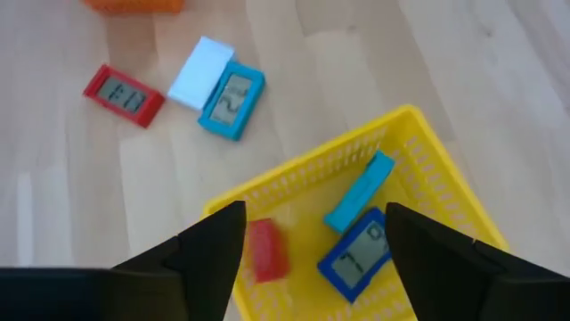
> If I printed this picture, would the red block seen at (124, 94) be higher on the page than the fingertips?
yes
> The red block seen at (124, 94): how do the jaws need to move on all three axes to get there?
left 15.6 centimetres / up 2.6 centimetres / forward 16.2 centimetres
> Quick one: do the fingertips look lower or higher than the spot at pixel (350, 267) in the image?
higher
